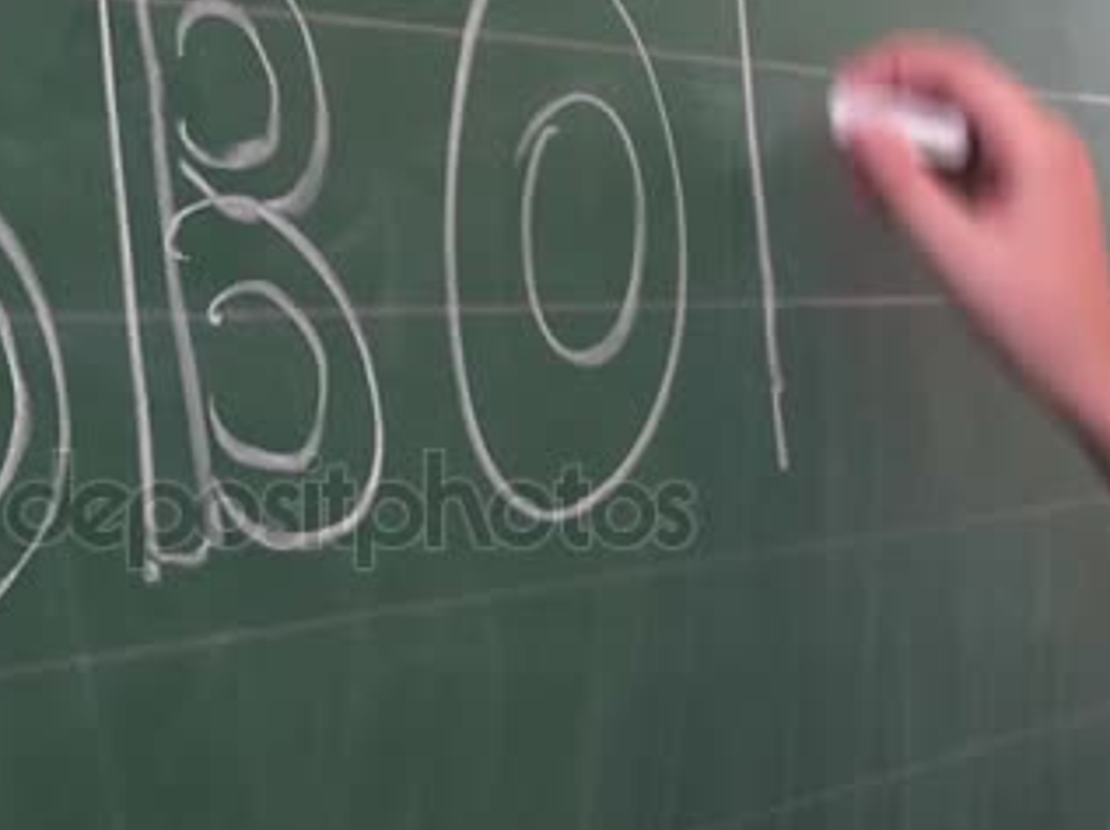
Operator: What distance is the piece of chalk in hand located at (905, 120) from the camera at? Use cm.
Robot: 82.1 cm
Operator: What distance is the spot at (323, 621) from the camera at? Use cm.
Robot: 104.2 cm
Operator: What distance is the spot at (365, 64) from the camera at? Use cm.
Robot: 105.0 cm
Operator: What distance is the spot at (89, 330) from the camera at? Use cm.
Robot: 96.7 cm
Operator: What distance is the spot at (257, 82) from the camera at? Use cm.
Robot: 101.4 cm
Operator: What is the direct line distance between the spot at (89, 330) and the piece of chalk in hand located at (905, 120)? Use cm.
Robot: 28.5 cm
